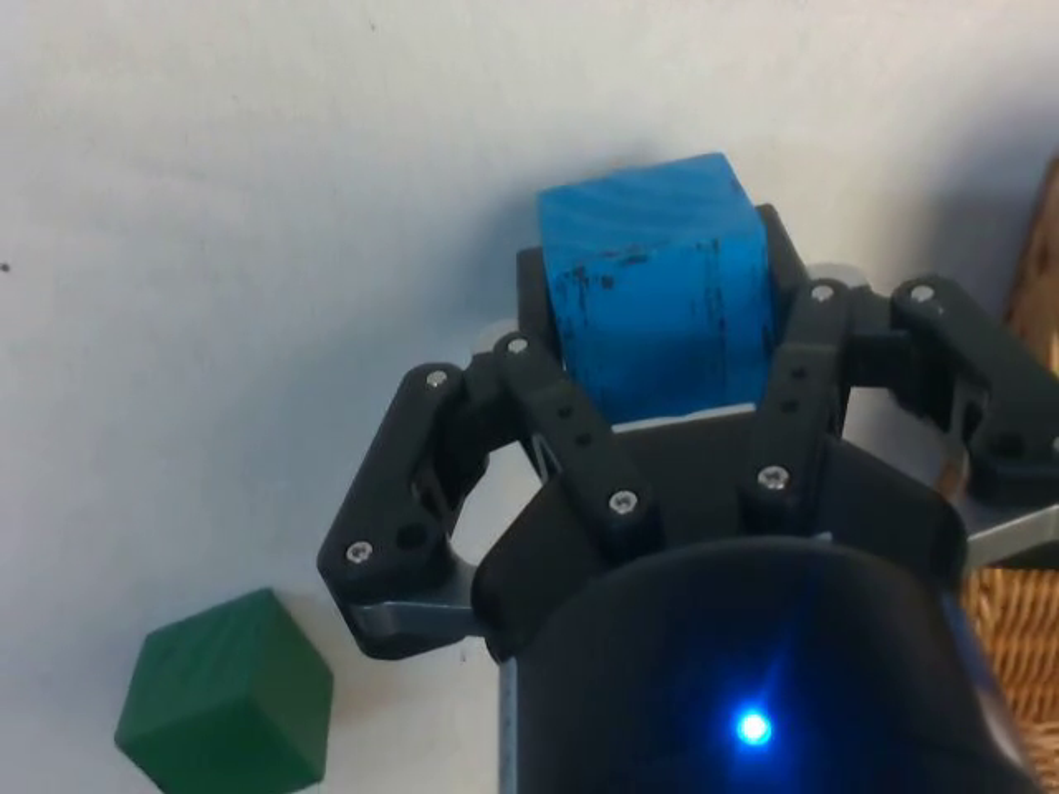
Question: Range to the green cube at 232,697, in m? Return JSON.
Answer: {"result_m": 0.317}

